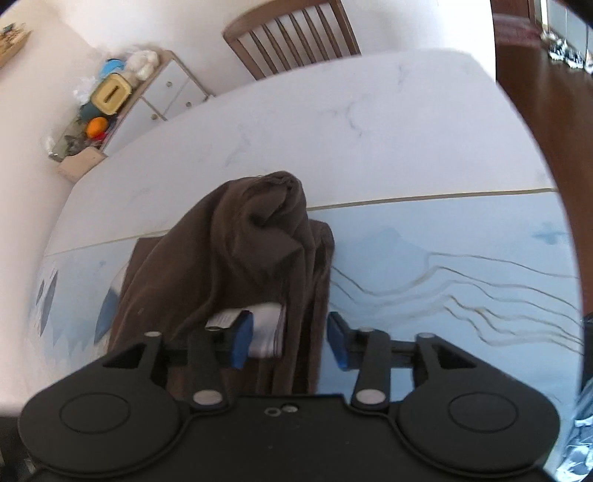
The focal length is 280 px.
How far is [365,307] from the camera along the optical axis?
0.186m

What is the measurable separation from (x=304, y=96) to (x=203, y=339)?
339 mm

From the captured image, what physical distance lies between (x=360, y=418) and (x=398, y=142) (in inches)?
9.44

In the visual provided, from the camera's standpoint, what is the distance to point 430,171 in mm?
204

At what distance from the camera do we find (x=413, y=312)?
0.560 feet

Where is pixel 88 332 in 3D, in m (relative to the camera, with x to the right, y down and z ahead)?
(-0.320, 0.114, 0.327)

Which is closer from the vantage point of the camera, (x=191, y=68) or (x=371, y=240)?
(x=371, y=240)

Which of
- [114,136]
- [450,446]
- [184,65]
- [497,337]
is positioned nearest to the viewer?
[450,446]

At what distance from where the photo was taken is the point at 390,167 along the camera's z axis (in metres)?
0.222

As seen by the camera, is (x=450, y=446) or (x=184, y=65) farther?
(x=184, y=65)

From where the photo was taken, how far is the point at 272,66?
2.855 feet

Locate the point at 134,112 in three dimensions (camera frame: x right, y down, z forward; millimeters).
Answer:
(-558, -497, 738)

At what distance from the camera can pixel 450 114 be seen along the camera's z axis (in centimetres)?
21.7

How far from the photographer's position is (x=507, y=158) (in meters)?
0.174

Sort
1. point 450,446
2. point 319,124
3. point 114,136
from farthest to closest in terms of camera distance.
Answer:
1. point 114,136
2. point 319,124
3. point 450,446

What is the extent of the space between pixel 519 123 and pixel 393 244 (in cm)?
18.4

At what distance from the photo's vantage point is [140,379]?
0.058 metres

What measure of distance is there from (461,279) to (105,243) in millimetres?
512

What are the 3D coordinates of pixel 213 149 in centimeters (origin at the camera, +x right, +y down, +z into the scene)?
(-11.7, -15.1, 35.6)

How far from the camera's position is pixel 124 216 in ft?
1.346

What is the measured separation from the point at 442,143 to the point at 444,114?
1.70 inches

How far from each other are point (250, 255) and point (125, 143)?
2.844ft

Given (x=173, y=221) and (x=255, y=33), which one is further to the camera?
(x=255, y=33)
